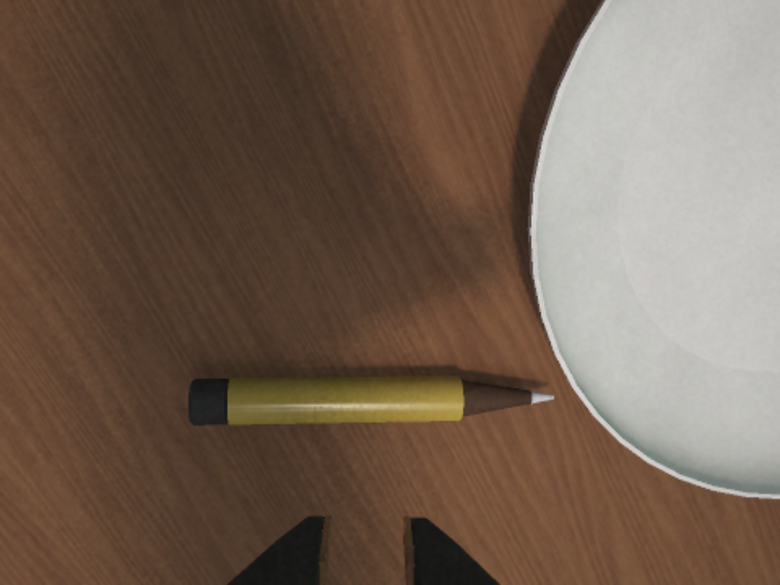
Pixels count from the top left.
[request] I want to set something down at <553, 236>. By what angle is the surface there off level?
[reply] ~30 deg
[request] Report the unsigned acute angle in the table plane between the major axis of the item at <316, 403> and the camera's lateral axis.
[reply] ~2 deg
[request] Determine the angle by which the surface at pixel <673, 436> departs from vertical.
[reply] ~55 deg
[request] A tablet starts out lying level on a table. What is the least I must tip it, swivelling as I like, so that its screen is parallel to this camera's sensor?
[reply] ~18 deg
